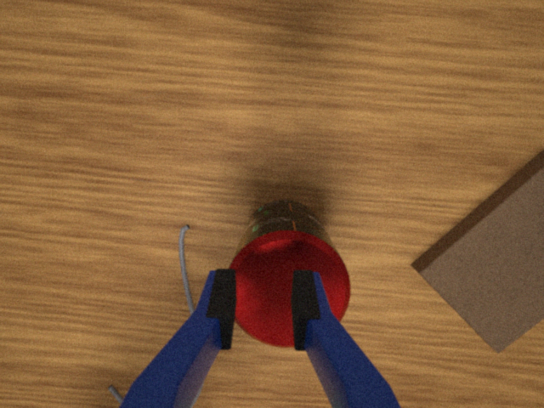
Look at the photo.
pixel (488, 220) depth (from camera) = 0.256 m
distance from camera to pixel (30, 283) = 0.297 m
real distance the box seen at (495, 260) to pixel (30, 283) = 0.429 m
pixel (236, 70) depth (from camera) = 0.257 m
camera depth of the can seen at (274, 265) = 0.172 m
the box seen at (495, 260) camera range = 0.262 m
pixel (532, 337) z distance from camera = 0.298 m
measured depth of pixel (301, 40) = 0.252 m
